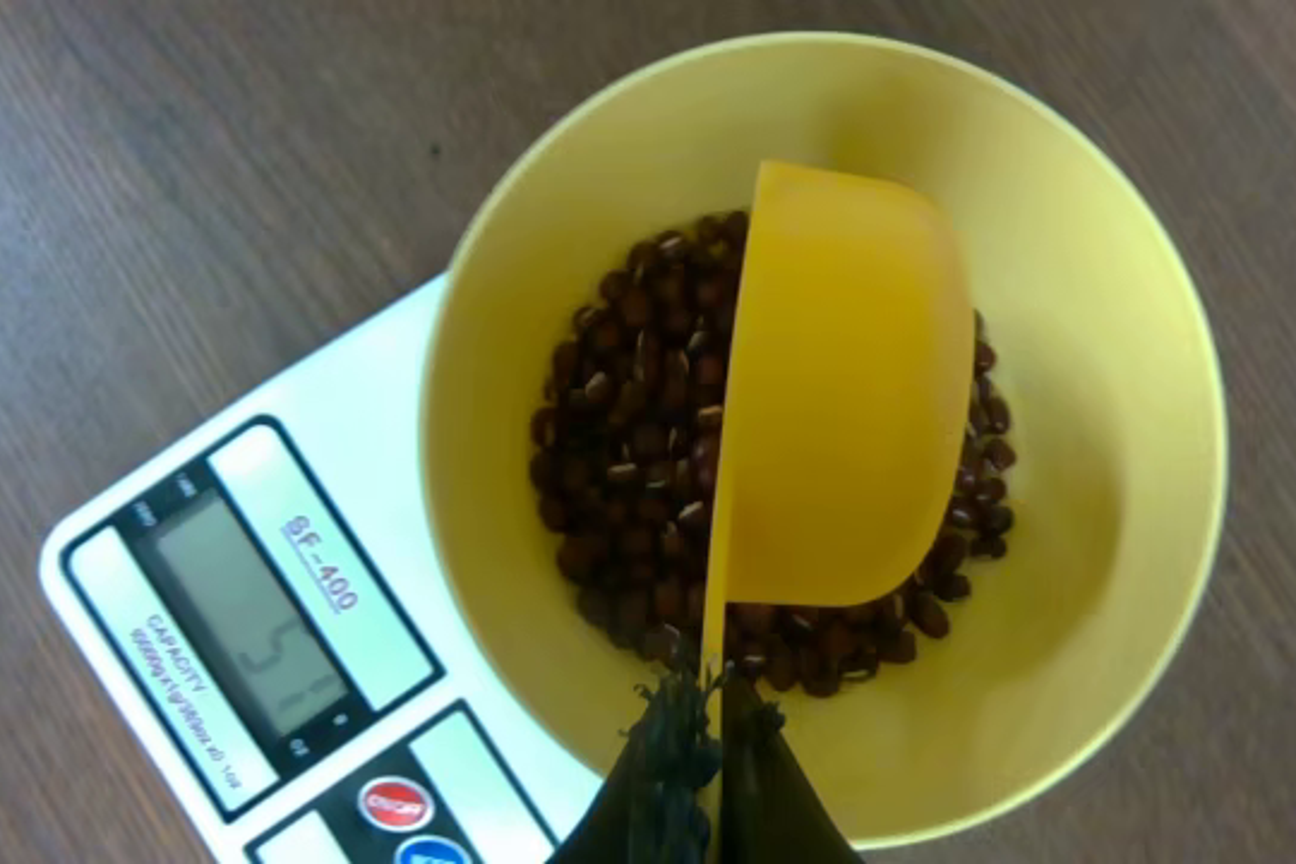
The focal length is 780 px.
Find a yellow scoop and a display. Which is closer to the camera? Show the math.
Yellow scoop: pixel (853, 332), depth ~ 11.1 cm
Display: pixel (267, 646), depth ~ 16.4 cm
Depths: 11.1 < 16.4
Closer: yellow scoop
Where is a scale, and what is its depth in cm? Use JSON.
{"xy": [346, 745], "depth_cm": 16.2}
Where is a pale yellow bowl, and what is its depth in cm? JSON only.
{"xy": [939, 742], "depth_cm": 12.6}
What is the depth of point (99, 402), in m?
0.183
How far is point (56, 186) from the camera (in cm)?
18.8
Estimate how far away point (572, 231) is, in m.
0.130
